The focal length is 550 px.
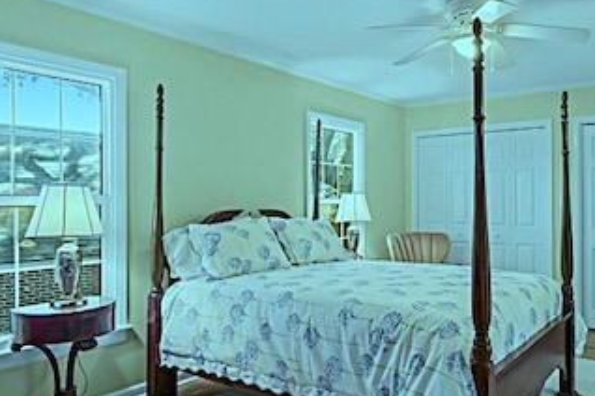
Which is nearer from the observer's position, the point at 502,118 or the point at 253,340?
the point at 253,340

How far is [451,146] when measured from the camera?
629cm

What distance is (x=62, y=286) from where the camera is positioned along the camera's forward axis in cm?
328

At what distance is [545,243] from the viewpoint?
552 centimetres

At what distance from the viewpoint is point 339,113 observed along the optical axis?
18.5ft

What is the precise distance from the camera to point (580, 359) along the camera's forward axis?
4257 millimetres

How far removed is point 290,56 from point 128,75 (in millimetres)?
1388

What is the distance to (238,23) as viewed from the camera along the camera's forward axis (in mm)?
3879

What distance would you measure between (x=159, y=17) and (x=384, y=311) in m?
2.52

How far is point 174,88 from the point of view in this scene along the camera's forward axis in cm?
413

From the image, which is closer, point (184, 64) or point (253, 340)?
point (253, 340)

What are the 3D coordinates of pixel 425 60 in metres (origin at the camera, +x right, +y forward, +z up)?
(1.11, 4.55, 1.18)

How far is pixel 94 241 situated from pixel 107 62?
3.80ft

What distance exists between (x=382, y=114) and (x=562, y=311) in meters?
3.52

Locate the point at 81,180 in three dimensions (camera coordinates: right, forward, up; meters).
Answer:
(-1.32, 3.71, 0.11)

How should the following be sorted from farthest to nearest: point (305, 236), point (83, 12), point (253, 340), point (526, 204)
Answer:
point (526, 204) > point (305, 236) > point (83, 12) > point (253, 340)

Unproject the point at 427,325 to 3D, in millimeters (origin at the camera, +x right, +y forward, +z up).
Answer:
(586, 2378, -569)

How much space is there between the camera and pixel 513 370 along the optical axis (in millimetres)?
2492

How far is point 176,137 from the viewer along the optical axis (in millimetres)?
4112

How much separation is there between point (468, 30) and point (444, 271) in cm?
165

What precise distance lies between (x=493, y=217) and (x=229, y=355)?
3.79m

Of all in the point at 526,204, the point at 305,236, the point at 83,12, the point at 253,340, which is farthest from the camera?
the point at 526,204

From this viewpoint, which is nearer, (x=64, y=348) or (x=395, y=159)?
(x=64, y=348)
